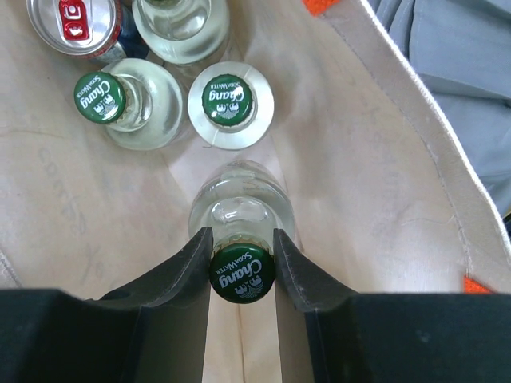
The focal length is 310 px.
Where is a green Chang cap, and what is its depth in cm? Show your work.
Location: (242, 269)
Edges: (210, 273), (274, 273)
Size in the image = 274 - 210 = 64 px
Actual size ≈ 1.9 cm
Distance = focal length · actual size / size in the image = 310 · 1.9 / 64 = 9.2 cm
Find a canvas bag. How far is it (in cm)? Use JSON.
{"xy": [396, 215], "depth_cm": 18.0}
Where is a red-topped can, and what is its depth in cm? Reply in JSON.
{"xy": [93, 29], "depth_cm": 18.9}
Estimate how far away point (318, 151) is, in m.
0.246
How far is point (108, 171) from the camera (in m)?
0.228
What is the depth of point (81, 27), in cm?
18.8
